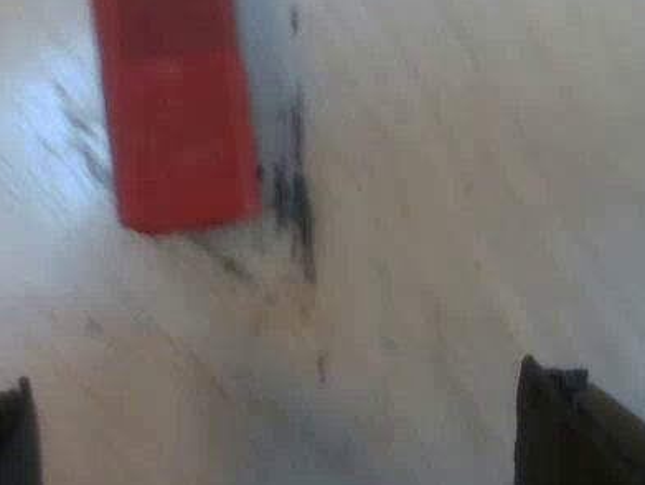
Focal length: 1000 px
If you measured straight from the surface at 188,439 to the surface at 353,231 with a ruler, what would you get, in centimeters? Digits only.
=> 5.0
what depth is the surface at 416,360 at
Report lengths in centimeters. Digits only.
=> 19.5
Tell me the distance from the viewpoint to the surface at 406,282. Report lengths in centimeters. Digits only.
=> 19.3
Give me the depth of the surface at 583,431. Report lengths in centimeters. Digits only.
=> 10.4
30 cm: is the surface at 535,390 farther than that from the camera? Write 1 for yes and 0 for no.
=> 0
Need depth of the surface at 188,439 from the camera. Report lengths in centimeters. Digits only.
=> 19.0
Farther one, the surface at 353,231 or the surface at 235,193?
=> surface at 353,231
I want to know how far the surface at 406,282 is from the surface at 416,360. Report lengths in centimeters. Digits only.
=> 1.5
